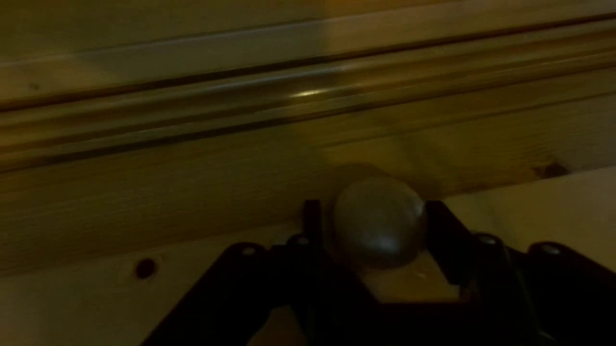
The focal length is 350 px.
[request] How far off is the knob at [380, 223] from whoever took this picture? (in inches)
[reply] 6.1
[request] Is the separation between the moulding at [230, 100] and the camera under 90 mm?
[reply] no
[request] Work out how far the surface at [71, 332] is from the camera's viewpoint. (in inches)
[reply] 5.9
